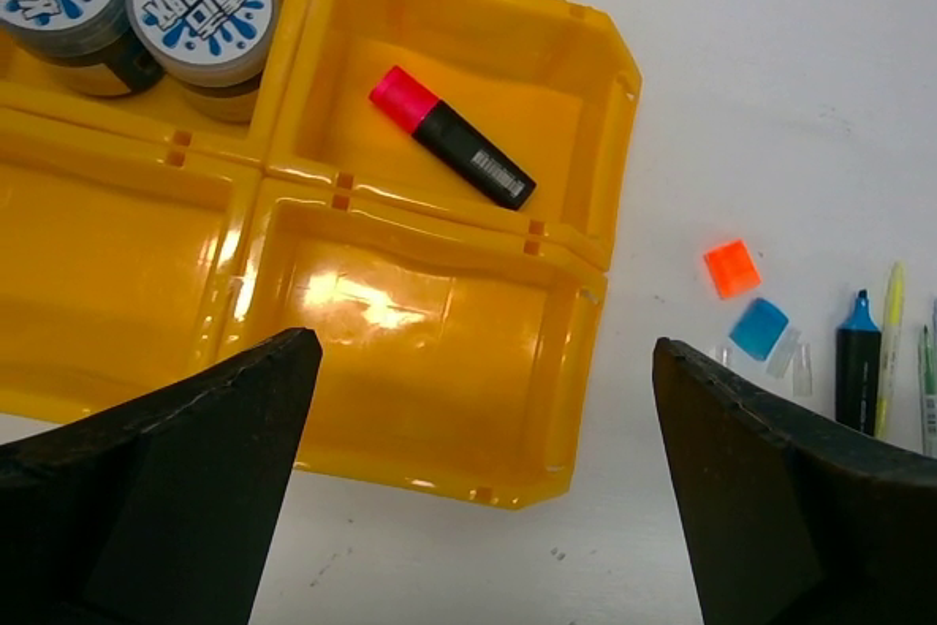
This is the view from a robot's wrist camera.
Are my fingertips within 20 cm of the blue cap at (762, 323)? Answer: No.
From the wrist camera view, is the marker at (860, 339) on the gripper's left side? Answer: No.
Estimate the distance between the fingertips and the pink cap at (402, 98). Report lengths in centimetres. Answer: 23.1 cm.
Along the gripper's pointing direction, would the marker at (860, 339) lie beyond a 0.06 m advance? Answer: Yes.
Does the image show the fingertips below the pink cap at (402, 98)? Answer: Yes.
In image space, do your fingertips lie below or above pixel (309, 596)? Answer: Above.
